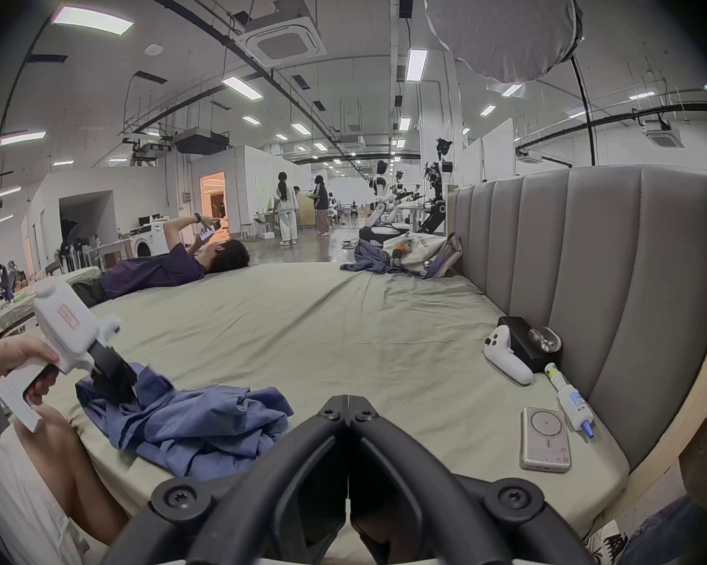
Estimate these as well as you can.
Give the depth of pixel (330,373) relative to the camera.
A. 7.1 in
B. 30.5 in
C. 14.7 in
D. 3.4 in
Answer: C
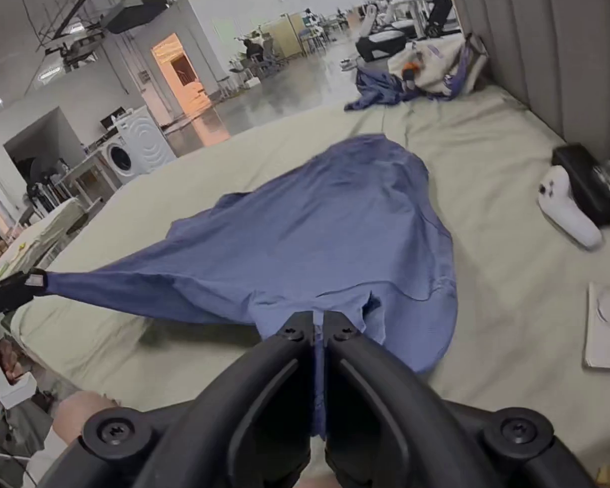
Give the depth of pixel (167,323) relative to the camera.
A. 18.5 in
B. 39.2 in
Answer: A
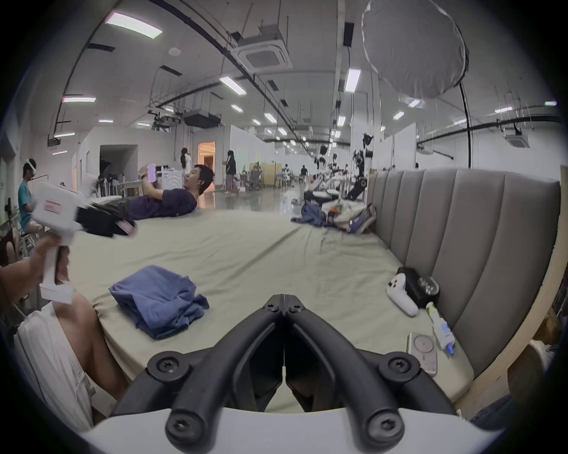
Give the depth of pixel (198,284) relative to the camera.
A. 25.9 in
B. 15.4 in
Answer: B
